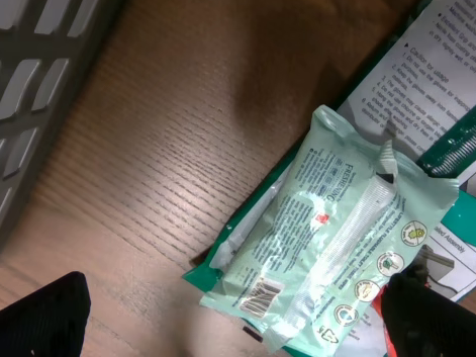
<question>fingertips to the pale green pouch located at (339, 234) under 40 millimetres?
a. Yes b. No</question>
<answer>b</answer>
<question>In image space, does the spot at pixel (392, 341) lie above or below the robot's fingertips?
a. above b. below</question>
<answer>b</answer>
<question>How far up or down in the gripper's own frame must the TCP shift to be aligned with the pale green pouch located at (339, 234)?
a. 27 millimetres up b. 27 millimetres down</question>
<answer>b</answer>
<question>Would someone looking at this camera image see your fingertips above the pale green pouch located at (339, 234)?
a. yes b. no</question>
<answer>b</answer>
